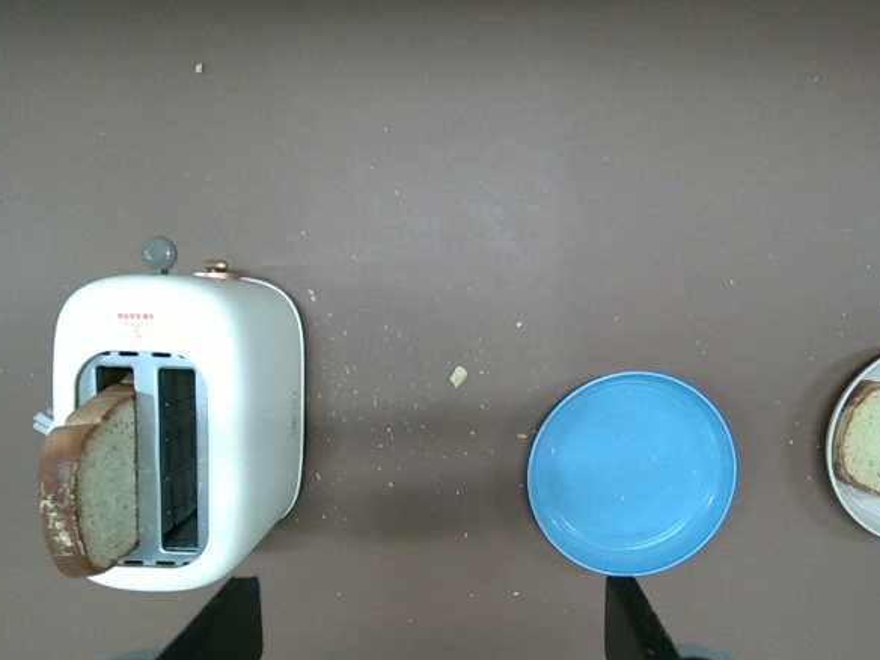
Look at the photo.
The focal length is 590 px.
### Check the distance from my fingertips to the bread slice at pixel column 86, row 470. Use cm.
27.4

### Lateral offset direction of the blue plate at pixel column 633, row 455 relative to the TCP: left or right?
right

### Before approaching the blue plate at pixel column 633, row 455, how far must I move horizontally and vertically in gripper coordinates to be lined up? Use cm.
16.5 to the right, 5.7 down

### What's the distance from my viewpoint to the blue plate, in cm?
56.2

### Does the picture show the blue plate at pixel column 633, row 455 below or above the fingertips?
above

